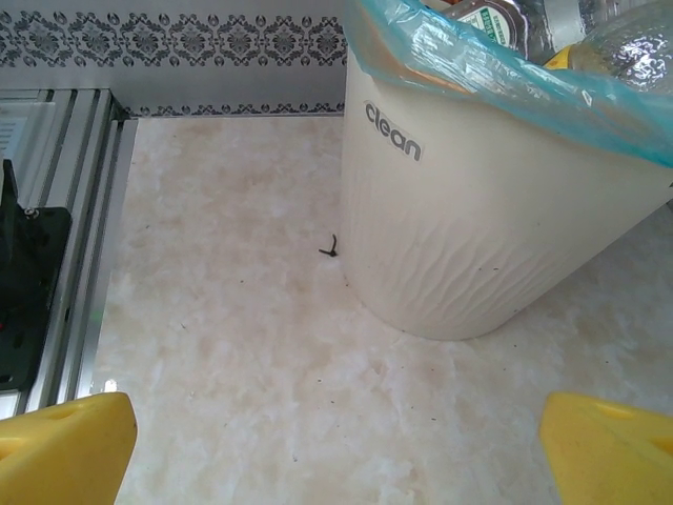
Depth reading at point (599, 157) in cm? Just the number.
18

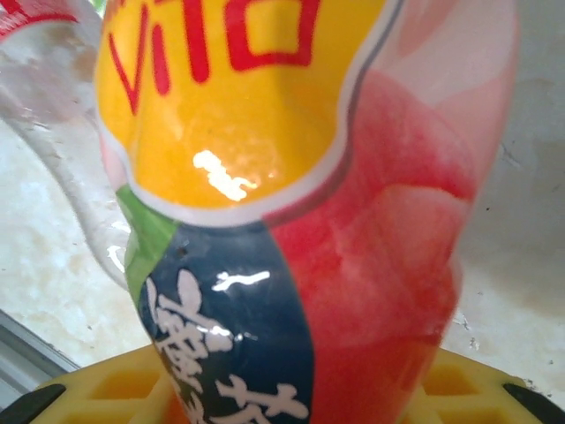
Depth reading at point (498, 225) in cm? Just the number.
14

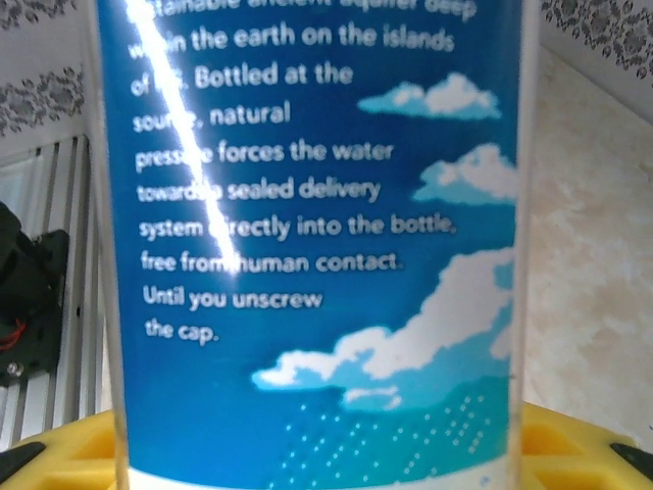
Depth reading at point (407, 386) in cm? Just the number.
5

